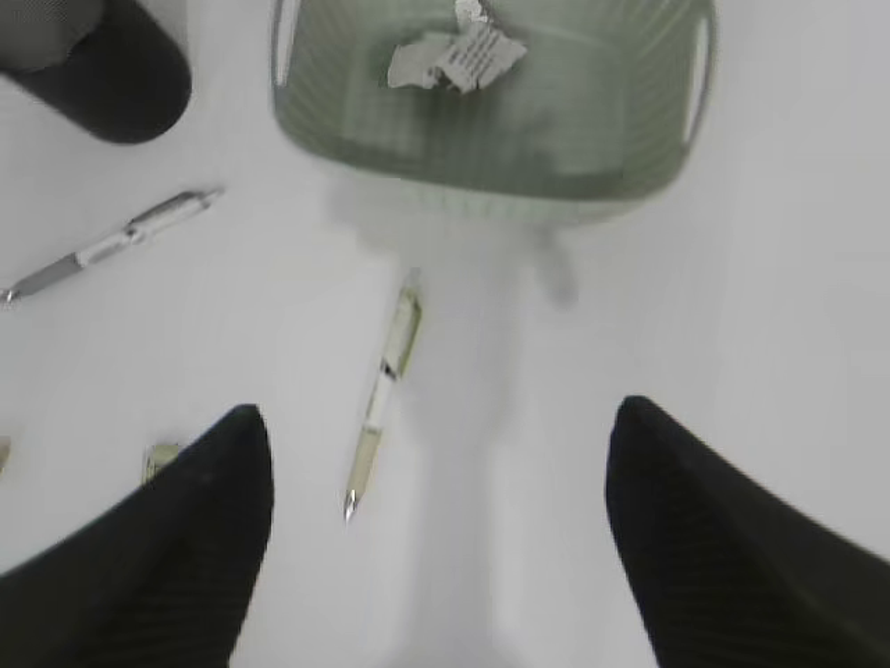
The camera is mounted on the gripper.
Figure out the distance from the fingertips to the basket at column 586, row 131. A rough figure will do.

Roughly 33 centimetres

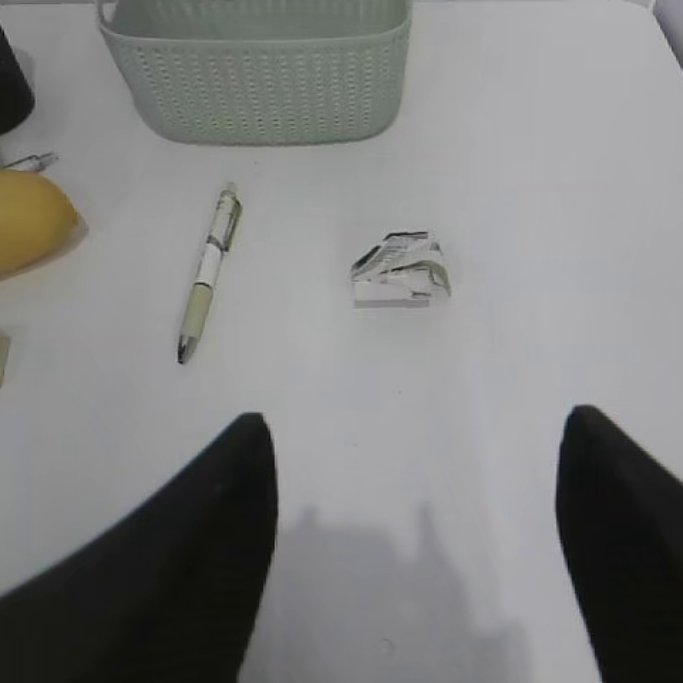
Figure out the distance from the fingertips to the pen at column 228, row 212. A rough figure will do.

Roughly 37 centimetres

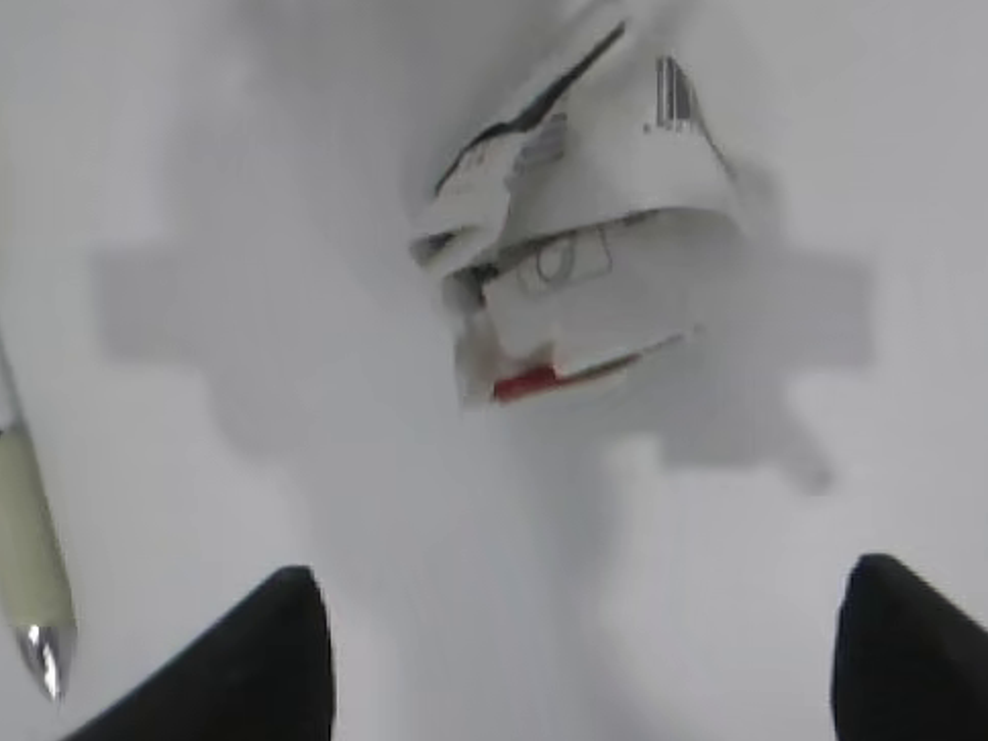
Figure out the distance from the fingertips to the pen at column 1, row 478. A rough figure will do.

Roughly 13 centimetres

